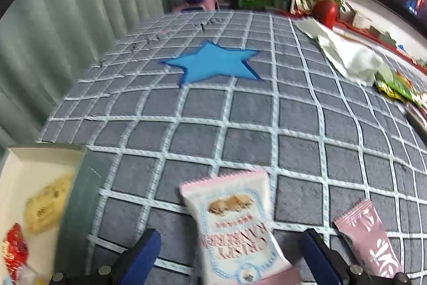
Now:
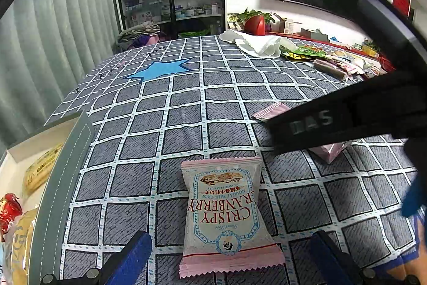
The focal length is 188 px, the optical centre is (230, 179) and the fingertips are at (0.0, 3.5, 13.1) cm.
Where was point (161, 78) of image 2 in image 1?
[213, 86]
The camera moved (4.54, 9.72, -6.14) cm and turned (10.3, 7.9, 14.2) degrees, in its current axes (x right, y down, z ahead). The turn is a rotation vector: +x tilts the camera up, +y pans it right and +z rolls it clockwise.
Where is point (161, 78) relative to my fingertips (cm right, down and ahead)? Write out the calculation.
Match in image 1: (213, 86)
Lens distortion: too large to triangulate
Depth ≈ 22.9 cm
Right of the camera ≈ -9.9 cm
Down from the camera ≈ -14.5 cm
From the fingertips = (right, down, depth) - fingertips = (-9.9, -14.5, 22.9) - (0.0, 3.5, 13.1) = (-9.9, -18.0, 9.8) cm
If I closed now, would that point be between the fingertips? no
